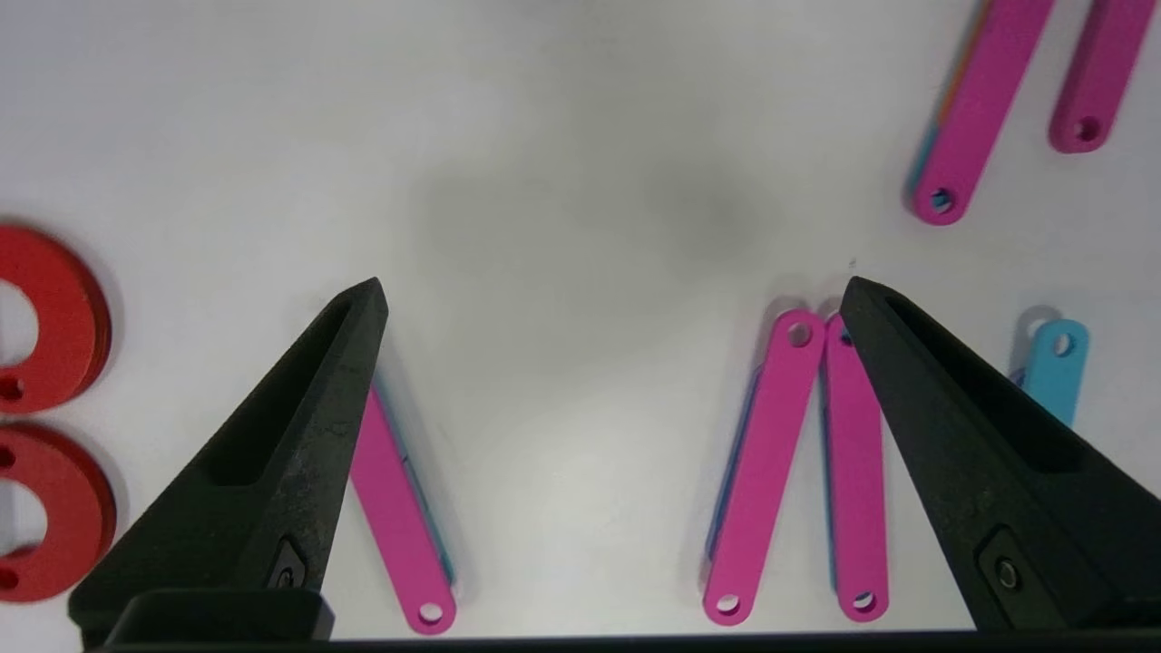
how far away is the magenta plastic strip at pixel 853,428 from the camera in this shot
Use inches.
8.8
